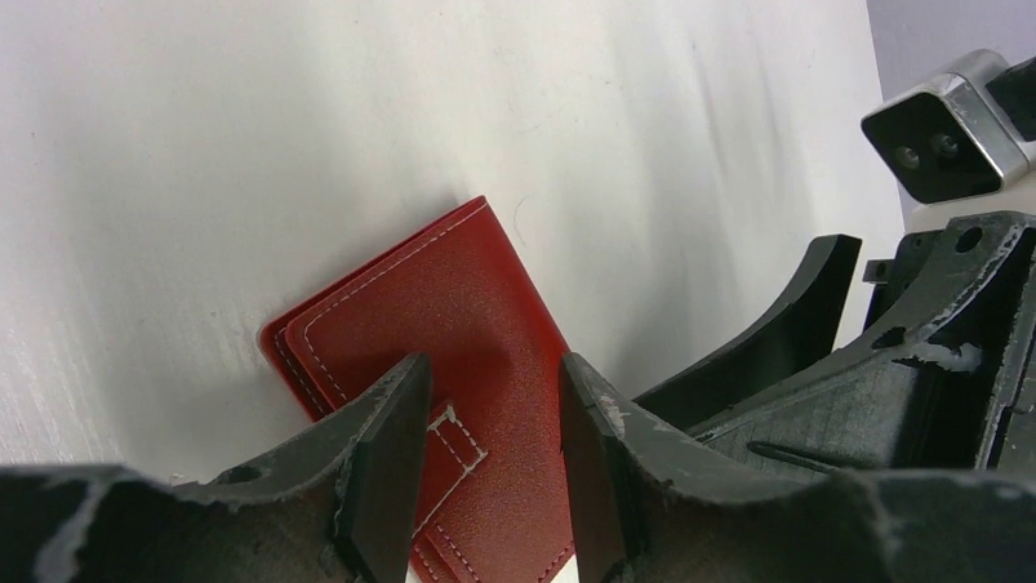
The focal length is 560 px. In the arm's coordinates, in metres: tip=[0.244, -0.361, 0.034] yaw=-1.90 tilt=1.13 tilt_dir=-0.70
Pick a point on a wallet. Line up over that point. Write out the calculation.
Wallet: at (441, 299)
Going straight down, the gripper lands at: (464, 365)
Gap right in the image ≈ -0.007 m
Gap up in the image ≈ 0.019 m
Image right, in the arm's axes = (cos(yaw), sin(yaw)) = (cos(-1.90), sin(-1.90)) = (-0.323, -0.946)
Image up, in the arm's axes = (-sin(yaw), cos(yaw)) = (0.946, -0.323)
Move = gap right × image right + gap up × image up = -0.007 × (-0.323, -0.946) + 0.019 × (0.946, -0.323) = (0.020, 0.000) m
Goal = tip + move = (0.244, -0.361) + (0.020, 0.000) = (0.264, -0.361) m
Distance to move = √(0.020² + 0.000²) = 0.02000 m
Lined up already (within 0.02 m)? 0.02000 ≥ 0.02, so no
